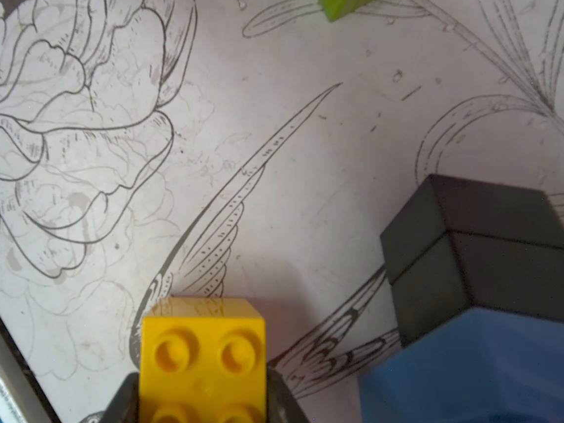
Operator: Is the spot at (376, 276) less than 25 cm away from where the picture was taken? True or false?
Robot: True.
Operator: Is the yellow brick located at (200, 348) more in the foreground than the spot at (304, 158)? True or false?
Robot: True.
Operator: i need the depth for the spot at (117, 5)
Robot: 11.5 cm.
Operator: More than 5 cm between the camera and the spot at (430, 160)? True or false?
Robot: True.
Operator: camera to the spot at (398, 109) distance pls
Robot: 13.4 cm.
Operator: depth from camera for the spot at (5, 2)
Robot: 10.7 cm.
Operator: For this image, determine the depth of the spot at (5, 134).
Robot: 10.9 cm.
